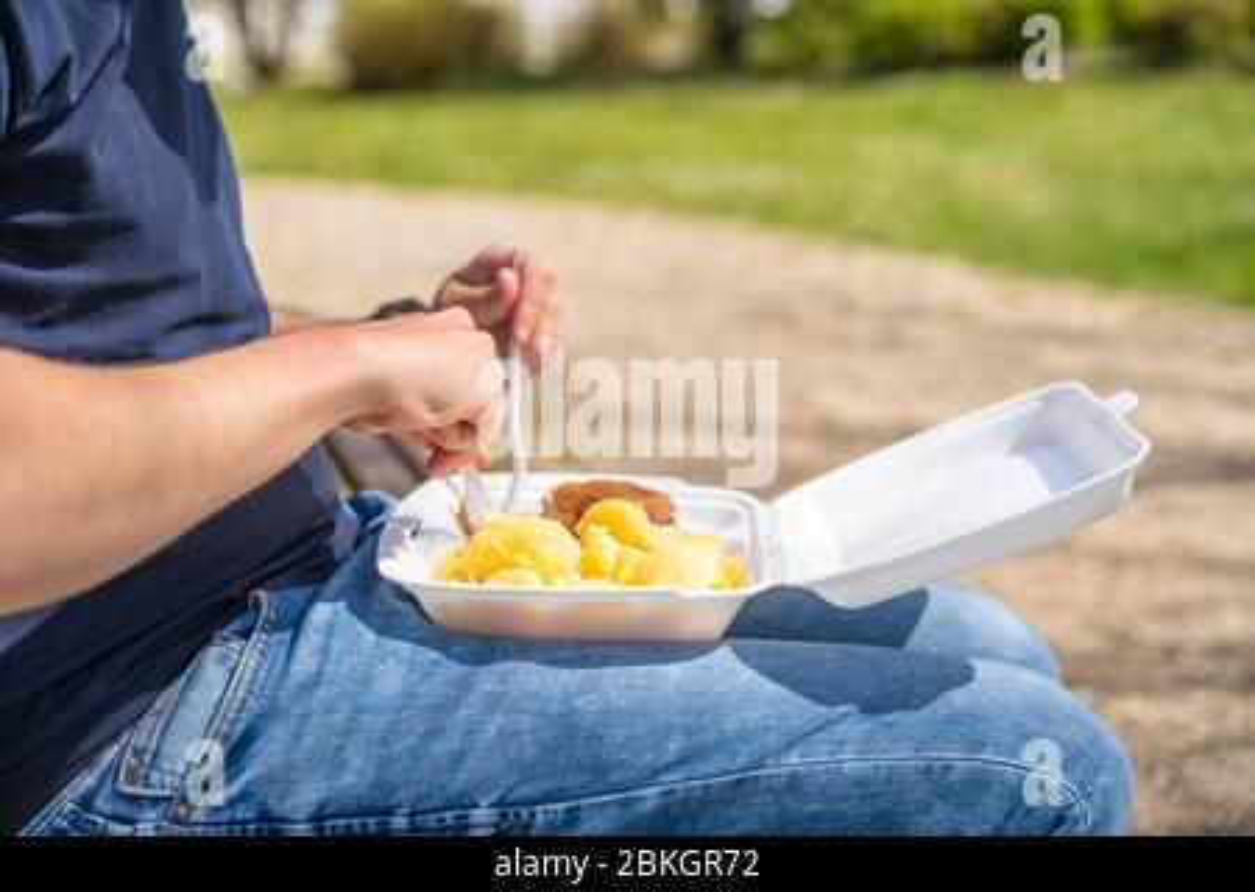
**Question:** Okay, the blue jeans versus the white polystyrene box: which one's closer to the camera? Answer in JSON.
**Answer:** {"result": "blue jeans"}

**Question:** What's your best estimate of how long the white polystyrene box is in m? Answer in JSON.
**Answer:** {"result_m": 0.43}

**Question:** Camera distance of the white plastic fork at <514, 441> in m? Answer in JSON.
**Answer:** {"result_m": 1.70}

**Question:** The food portion at <592, 547> — how long is it in m? Answer in JSON.
**Answer:** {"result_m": 0.17}

**Question:** How far back from the lens is the brown meatball in m? Answer in JSON.
**Answer:** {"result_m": 1.66}

**Question:** Roughly how long would you say the white plastic fork at <514, 441> is in m? Answer in JSON.
**Answer:** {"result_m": 0.17}

